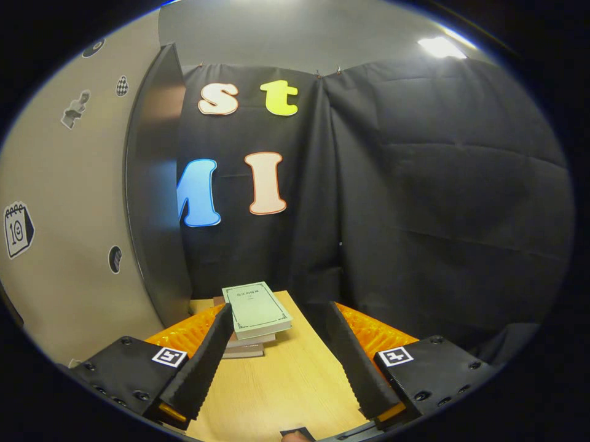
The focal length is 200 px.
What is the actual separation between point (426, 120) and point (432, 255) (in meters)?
0.59

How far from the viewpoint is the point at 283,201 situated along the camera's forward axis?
85.1 centimetres

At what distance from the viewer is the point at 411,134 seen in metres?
0.60

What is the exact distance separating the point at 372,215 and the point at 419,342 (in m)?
0.74

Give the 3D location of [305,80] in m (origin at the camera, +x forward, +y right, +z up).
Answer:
(0.812, 0.080, 0.883)

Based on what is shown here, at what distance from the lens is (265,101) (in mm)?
764

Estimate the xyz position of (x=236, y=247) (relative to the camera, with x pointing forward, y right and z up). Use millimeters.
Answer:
(793, -248, -126)

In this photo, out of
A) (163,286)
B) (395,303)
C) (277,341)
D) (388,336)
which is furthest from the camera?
(395,303)

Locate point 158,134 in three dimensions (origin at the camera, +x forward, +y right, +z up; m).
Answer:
(0.316, -0.300, 0.226)

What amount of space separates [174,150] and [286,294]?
0.76 meters

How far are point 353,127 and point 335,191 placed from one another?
0.35 metres

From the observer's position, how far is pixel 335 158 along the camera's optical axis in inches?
33.30

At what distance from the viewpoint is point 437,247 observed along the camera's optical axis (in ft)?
1.90

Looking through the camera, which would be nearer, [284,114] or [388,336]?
[388,336]

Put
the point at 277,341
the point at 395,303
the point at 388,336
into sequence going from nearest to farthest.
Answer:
the point at 388,336 < the point at 277,341 < the point at 395,303

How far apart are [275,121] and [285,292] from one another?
0.88m

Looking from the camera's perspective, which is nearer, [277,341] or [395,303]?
[277,341]

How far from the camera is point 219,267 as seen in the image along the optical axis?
0.77m

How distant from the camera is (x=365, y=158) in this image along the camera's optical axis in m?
0.75

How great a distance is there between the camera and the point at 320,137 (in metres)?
0.83

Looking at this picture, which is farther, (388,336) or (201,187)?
(201,187)

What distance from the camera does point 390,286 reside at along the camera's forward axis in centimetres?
69.9

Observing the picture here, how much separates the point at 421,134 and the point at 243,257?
94.3 cm
